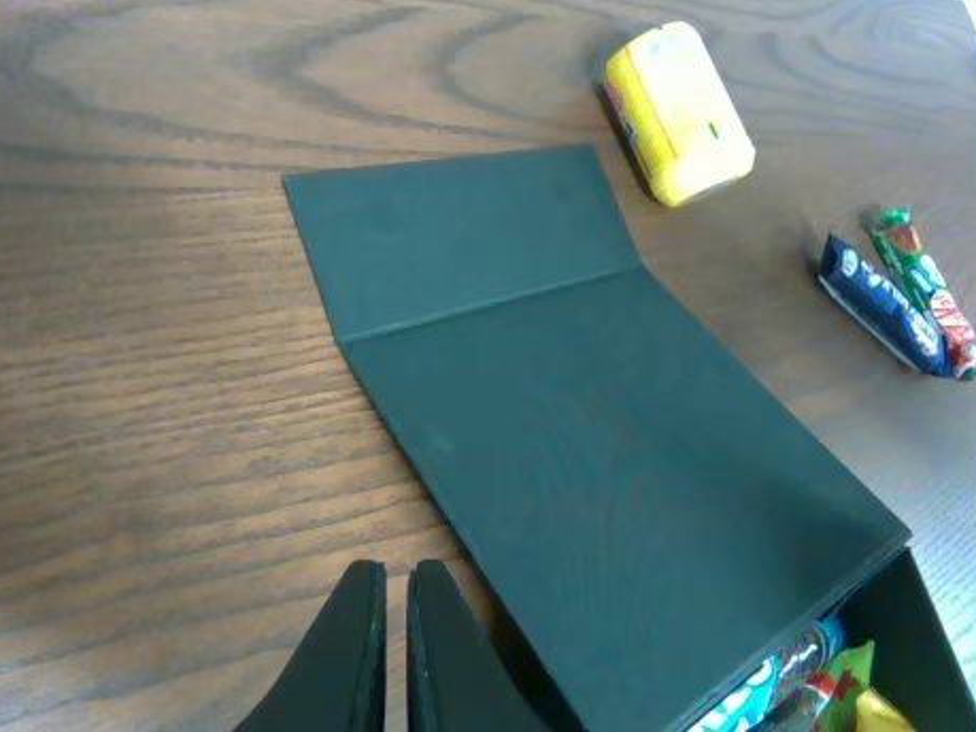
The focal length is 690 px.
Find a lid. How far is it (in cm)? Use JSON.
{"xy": [668, 526], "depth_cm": 26.9}
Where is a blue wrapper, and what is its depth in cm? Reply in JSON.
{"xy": [857, 286], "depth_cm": 46.7}
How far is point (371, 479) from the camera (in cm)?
28.1
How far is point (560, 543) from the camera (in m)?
0.252
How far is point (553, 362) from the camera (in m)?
0.319
